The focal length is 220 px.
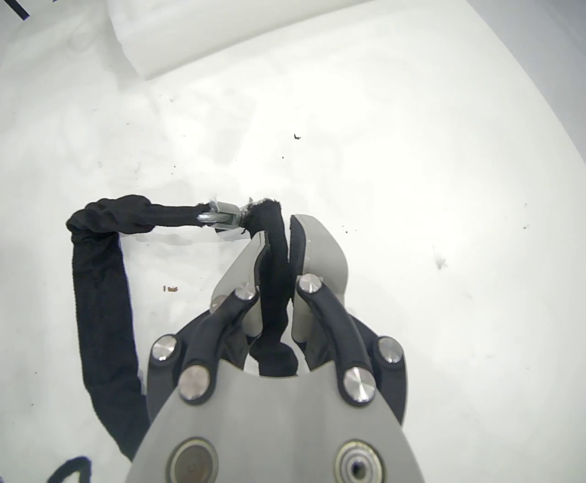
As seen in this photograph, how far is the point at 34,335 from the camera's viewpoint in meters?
0.174

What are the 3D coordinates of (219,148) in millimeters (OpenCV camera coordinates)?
(-54, -78, 195)

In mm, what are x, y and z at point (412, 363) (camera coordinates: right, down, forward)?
(94, 91, 147)

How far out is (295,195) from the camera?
7.08 inches

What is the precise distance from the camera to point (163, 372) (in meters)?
0.066

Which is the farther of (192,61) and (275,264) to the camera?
(192,61)

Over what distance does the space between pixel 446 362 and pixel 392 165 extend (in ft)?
0.504

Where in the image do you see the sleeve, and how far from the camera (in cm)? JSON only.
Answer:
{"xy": [274, 269], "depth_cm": 10.6}

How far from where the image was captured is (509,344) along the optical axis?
0.143 meters

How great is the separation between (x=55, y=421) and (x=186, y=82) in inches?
12.66

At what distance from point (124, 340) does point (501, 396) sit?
0.279 metres

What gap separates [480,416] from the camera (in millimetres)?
135

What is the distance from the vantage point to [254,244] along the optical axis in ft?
0.359

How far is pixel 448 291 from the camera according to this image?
0.155 meters

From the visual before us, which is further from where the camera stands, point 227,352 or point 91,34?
point 91,34

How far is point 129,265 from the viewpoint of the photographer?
0.588ft

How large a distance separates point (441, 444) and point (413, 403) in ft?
0.112

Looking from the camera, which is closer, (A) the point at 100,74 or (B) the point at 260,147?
(B) the point at 260,147
